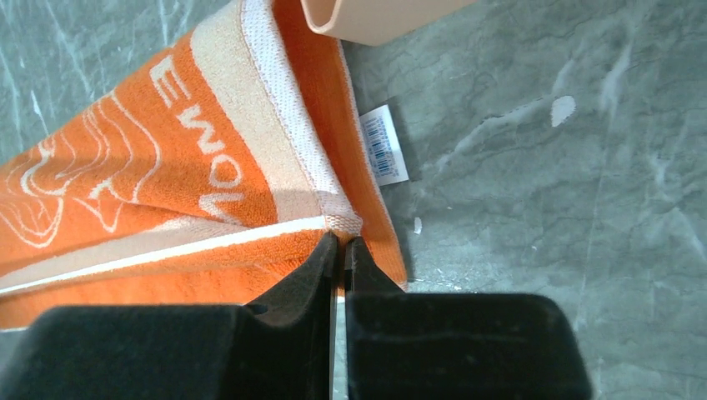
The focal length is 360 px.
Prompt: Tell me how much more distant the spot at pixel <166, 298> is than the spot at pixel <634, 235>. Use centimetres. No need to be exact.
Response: 15 cm

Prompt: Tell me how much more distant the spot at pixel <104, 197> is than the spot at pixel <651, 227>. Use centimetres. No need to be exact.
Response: 14 cm

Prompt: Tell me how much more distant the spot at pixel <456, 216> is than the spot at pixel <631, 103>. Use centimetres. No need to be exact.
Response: 4 cm

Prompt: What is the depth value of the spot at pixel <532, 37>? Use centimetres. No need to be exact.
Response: 13 cm

